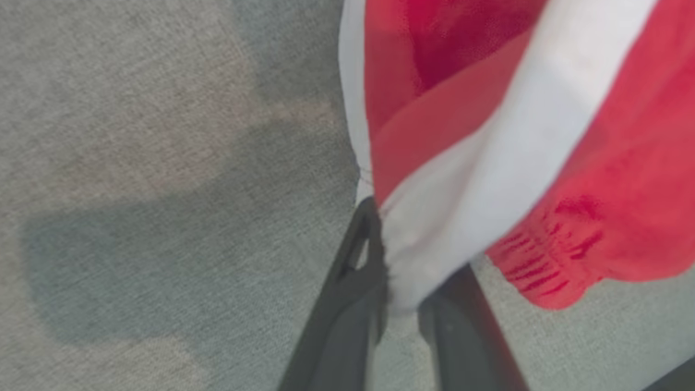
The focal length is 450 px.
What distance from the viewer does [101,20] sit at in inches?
5.25

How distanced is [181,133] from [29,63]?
0.043m

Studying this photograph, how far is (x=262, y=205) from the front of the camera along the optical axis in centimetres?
15.6

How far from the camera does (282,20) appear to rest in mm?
141

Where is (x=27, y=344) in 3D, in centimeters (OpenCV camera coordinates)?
(-10.0, 4.6, 15.5)

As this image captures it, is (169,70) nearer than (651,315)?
Yes

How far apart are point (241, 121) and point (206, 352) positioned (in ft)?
0.270

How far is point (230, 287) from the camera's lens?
16.2cm

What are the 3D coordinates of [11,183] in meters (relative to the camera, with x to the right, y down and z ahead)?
(-0.096, -0.004, 0.141)

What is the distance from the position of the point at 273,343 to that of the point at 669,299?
0.205 meters

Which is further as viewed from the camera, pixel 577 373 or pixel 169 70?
pixel 577 373

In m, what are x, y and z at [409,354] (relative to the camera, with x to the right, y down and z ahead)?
(0.025, 0.065, 0.186)

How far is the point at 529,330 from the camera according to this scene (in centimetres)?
20.4

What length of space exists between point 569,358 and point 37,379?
0.726 feet

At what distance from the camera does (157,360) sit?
0.541 ft

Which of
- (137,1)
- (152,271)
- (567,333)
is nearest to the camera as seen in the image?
(137,1)

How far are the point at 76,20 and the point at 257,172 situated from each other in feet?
0.213

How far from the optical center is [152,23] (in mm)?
136

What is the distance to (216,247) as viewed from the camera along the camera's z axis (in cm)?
15.7

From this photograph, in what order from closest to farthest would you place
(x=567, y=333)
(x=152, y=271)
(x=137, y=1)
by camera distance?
1. (x=137, y=1)
2. (x=152, y=271)
3. (x=567, y=333)

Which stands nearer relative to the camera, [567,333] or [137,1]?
[137,1]

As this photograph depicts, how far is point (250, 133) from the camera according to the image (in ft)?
0.488

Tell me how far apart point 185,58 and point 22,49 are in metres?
0.042
